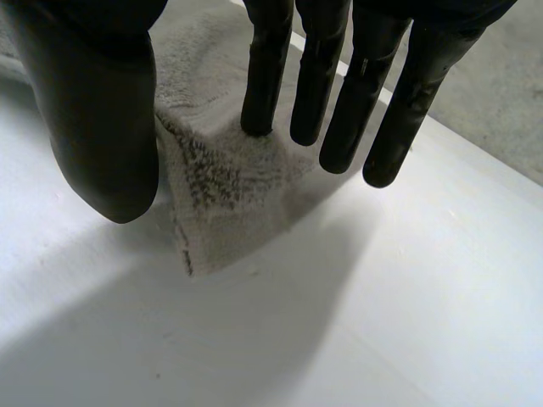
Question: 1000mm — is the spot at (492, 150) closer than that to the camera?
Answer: Yes.

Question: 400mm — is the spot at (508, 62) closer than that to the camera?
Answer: No.

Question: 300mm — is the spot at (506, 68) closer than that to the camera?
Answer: No.

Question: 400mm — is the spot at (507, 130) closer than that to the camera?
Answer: No.

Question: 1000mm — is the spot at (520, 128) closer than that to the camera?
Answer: Yes.

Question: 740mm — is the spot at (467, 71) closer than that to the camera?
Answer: Yes.

